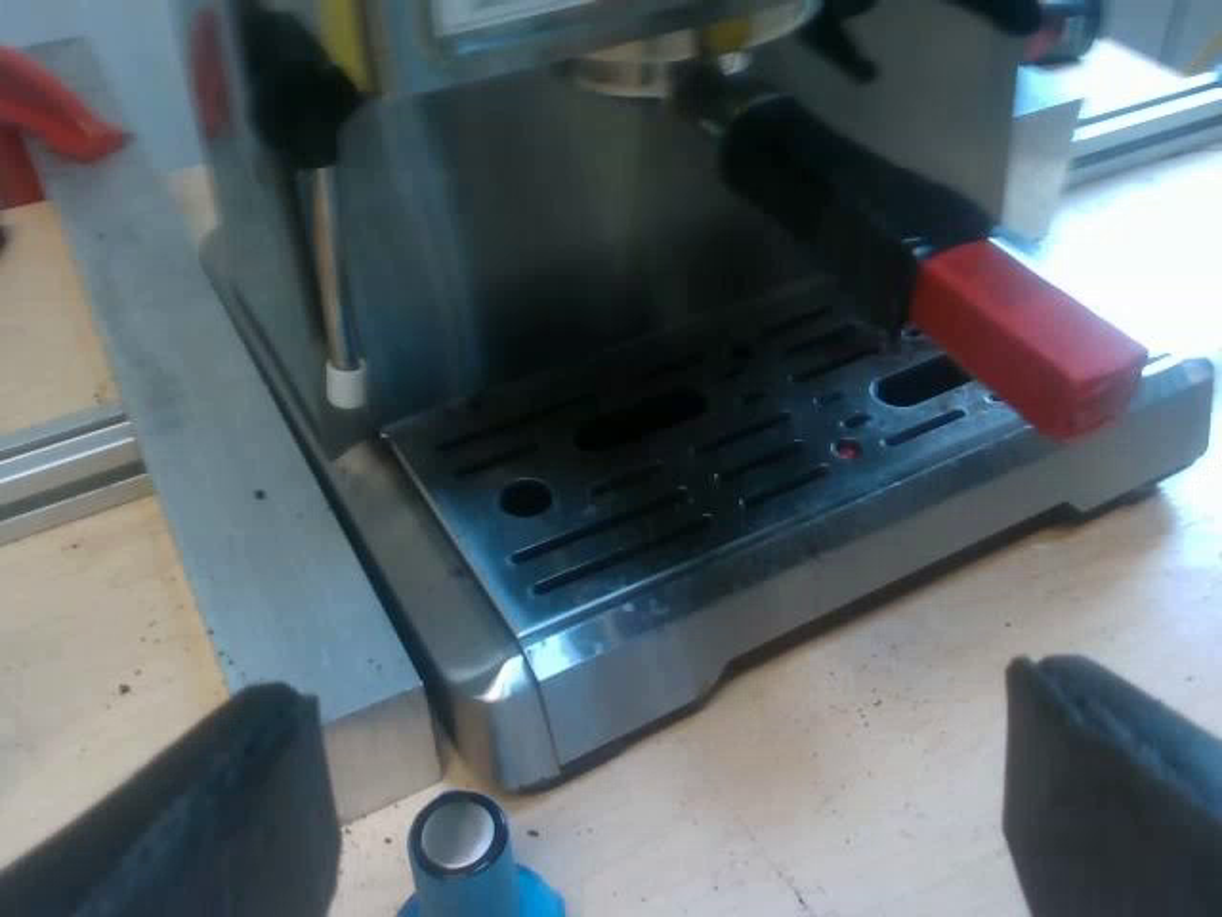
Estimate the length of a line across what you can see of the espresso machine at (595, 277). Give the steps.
True span ≈ 32.4 cm
Opposite edges: (292, 428), (1014, 69)
Apparent span = sqrt((1014 - 292)^2 + (428 - 69)^2) = 806 px
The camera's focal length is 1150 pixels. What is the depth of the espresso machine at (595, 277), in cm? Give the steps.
Distance from the camera = focal length * true span / apparent span = 1150 * 32.4 / 806 = 46.2 cm
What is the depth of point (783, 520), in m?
0.386
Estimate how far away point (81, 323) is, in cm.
57.3
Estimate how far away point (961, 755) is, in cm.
38.4
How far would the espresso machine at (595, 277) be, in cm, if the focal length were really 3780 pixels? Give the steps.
Distance from the camera = focal length * true span / apparent span = 3780 * 32.4 / 806 = 152.0 cm
